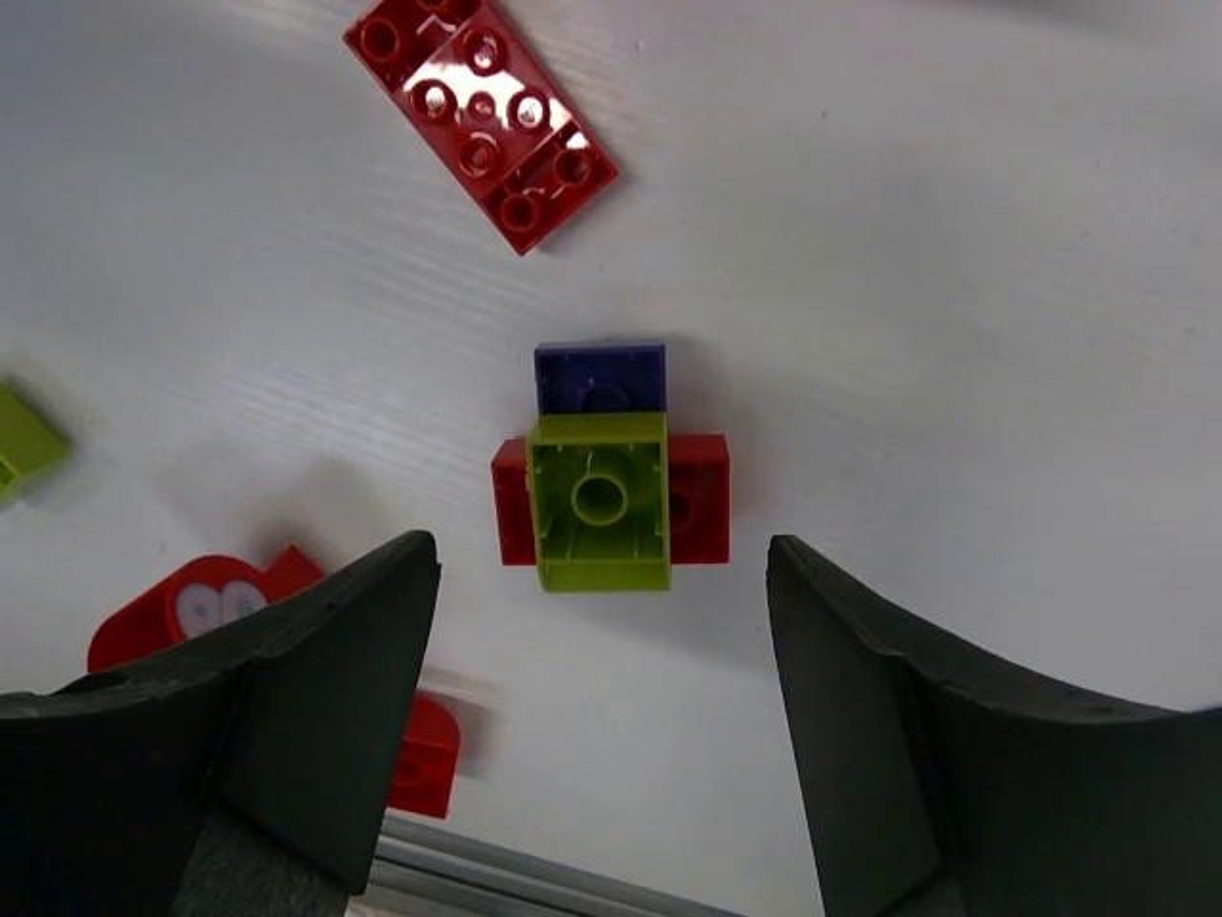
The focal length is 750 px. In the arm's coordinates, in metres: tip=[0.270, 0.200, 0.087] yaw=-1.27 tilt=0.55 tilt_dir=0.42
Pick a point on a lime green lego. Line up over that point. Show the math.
Lime green lego: pixel (602, 501)
Going straight down, the gripper lands at: (610, 503)
Offset right in the image ~ -0.003 m
Offset up in the image ~ -0.001 m
Image right, in the arm's axes = (cos(yaw), sin(yaw)) = (cos(-1.27), sin(-1.27)) = (0.296, -0.955)
Image up, in the arm's axes = (-sin(yaw), cos(yaw)) = (0.955, 0.296)
Move = offset right * image right + offset up * image up = -0.003 * (0.296, -0.955) + (-0.001) * (0.955, 0.296) = (-0.002, 0.003) m
Target = tip + move = (0.270, 0.200) + (-0.002, 0.003) = (0.268, 0.203) m
Distance to move = sqrt((-0.002)**2 + 0.003**2) = 0.004 m
Lined up to begin with (within 0.02 m)? 0.004 < 0.02, so yes
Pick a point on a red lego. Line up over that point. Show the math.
Red lego: pixel (705, 501)
Going straight down, the gripper lands at: (610, 503)
Offset right in the image ~ 0.023 m
Offset up in the image ~ -0.011 m
Image right, in the arm's axes = (cos(yaw), sin(yaw)) = (cos(-1.27), sin(-1.27)) = (0.296, -0.955)
Image up, in the arm's axes = (-sin(yaw), cos(yaw)) = (0.955, 0.296)
Move = offset right * image right + offset up * image up = 0.023 * (0.296, -0.955) + (-0.011) * (0.955, 0.296) = (-0.004, -0.025) m
Target = tip + move = (0.270, 0.200) + (-0.004, -0.025) = (0.266, 0.175) m
Distance to move = sqrt((-0.004)**2 + (-0.025)**2) = 0.025 m
Lined up to begin with (within 0.02 m)? 0.025 >= 0.02, so no
